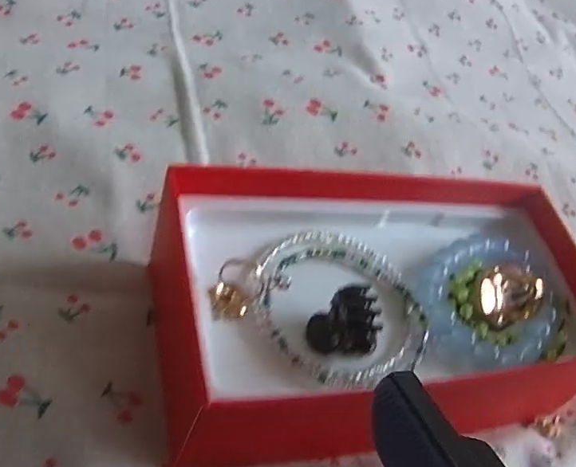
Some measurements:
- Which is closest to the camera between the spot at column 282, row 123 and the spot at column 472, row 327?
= spot at column 472, row 327
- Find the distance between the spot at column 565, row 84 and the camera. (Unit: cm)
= 46.2
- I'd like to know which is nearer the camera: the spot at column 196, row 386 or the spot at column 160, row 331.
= spot at column 196, row 386
